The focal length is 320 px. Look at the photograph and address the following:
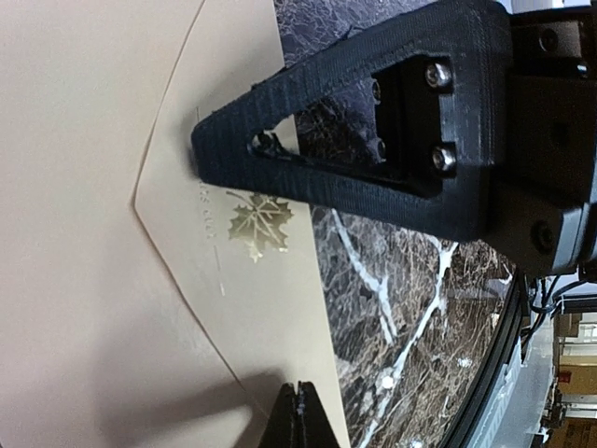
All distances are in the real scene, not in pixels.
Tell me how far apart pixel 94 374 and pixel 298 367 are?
0.063 metres

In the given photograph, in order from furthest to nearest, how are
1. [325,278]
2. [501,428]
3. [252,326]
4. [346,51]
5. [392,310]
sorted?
[501,428] > [392,310] > [325,278] > [252,326] > [346,51]

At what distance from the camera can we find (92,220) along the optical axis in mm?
67

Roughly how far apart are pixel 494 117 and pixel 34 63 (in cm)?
11.9

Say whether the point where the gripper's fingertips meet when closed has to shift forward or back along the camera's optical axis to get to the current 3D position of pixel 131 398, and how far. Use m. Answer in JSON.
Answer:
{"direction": "back", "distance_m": 0.026}

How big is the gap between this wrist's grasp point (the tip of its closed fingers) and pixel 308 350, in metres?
0.016

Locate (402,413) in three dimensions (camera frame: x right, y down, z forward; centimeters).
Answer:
(5.7, 9.5, 13.8)

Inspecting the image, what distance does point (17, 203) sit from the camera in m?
0.055

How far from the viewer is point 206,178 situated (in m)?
0.080

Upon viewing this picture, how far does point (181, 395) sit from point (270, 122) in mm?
74

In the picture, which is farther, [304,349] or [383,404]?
[383,404]

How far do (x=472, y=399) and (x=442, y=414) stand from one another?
0.190 ft

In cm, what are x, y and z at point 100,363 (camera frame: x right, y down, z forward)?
(-4.6, 3.3, 6.3)

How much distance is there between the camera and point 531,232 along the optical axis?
6.1 cm

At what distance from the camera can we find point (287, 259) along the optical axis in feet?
0.334

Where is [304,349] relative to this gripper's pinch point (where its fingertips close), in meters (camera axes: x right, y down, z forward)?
(0.002, -0.013, 0.009)

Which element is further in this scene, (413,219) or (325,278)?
(325,278)

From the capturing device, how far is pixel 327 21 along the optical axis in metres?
0.136

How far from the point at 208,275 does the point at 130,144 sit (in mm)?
41

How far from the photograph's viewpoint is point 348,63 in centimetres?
6.6

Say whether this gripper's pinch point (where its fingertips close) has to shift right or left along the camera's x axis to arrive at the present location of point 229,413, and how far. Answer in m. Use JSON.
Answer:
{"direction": "left", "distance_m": 0.020}

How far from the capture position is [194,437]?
75 mm

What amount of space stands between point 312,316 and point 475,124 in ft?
0.253

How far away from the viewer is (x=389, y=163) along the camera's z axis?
9.8 cm

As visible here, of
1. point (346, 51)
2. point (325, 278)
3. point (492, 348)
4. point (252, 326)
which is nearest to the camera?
point (346, 51)

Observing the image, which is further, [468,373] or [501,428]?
[501,428]

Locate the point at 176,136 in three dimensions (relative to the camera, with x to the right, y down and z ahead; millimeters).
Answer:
(-31, -25, 83)
